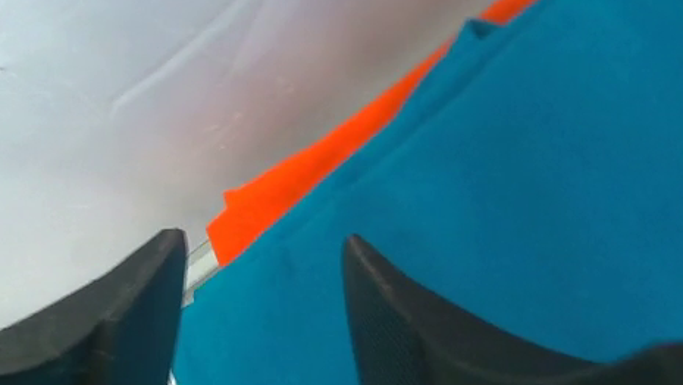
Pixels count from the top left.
the teal cloth near [555, 182] offset from the gripper tips along pointing direction - 22 millimetres
the teal cloth near [555, 182] lateral offset from jaws - 85 millimetres to the right
